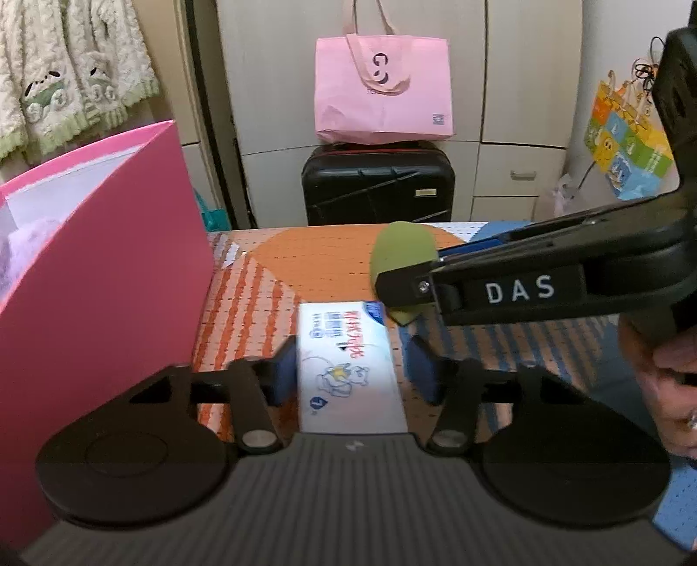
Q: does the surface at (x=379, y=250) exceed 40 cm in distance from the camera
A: no
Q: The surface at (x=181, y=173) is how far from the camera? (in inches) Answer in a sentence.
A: The distance from the camera to the surface at (x=181, y=173) is 6.7 in.
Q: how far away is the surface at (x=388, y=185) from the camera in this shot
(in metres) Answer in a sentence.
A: The distance from the camera to the surface at (x=388, y=185) is 0.696 m.
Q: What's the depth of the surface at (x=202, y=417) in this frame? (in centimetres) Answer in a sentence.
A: Looking through the camera, the surface at (x=202, y=417) is about 13.6 cm away.
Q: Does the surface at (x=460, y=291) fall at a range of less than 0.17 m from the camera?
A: yes
